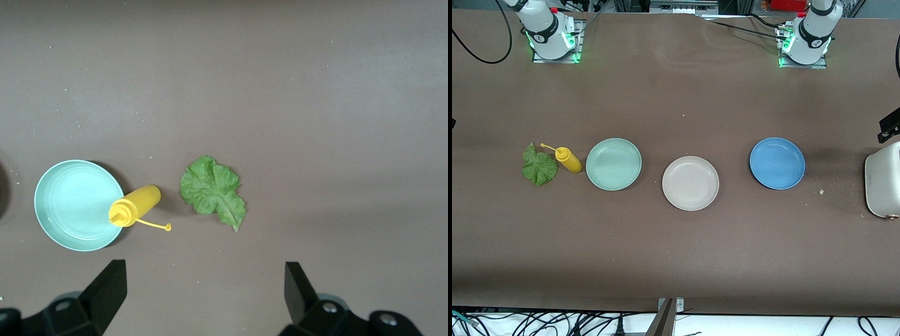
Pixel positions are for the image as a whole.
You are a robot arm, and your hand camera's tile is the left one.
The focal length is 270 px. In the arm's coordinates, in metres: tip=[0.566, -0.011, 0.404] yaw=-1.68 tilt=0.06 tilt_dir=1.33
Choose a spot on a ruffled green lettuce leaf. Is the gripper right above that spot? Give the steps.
Ruffled green lettuce leaf: pixel (212, 190)
Where the gripper would land: (229, 178)
Gap right in the picture ≈ -0.036 m
Gap up in the picture ≈ -0.026 m
Picture right, in the arm's axes = (cos(yaw), sin(yaw)) = (cos(-1.68), sin(-1.68)) = (-0.109, -0.994)
Picture up, in the arm's axes = (-sin(yaw), cos(yaw)) = (0.994, -0.109)
Move = gap right × picture right + gap up × picture up = -0.036 × (-0.109, -0.994) + (-0.026) × (0.994, -0.109) = (-0.022, 0.039) m
New position = tip + move = (0.566, -0.011) + (-0.022, 0.039) = (0.544, 0.028) m
Length of the move = √((-0.022)² + 0.039²) = 0.045 m
Lined up (within 0.02 m)? 0.045 ≥ 0.02, so no
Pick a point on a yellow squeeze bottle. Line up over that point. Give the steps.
Yellow squeeze bottle: pixel (137, 204)
Where the gripper would land: (229, 178)
Gap right in the picture ≈ -0.152 m
Gap up in the picture ≈ -0.029 m
Picture right, in the arm's axes = (cos(yaw), sin(yaw)) = (cos(-1.68), sin(-1.68)) = (-0.109, -0.994)
Picture up, in the arm's axes = (-sin(yaw), cos(yaw)) = (0.994, -0.109)
Move = gap right × picture right + gap up × picture up = -0.152 × (-0.109, -0.994) + (-0.029) × (0.994, -0.109) = (-0.012, 0.154) m
New position = tip + move = (0.566, -0.011) + (-0.012, 0.154) = (0.554, 0.143) m
Length of the move = √((-0.012)² + 0.154²) = 0.154 m
Lined up to begin with (within 0.02 m)? 0.154 ≥ 0.02, so no
